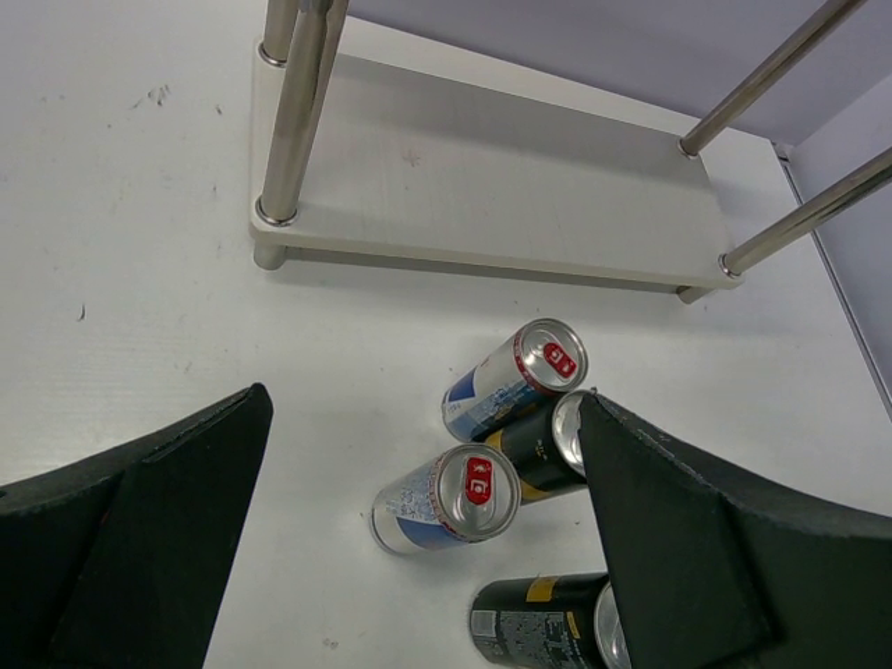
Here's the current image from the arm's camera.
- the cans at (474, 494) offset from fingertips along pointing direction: 1.6 inches
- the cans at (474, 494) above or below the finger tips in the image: Below
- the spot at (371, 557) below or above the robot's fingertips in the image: Below
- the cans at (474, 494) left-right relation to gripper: Right
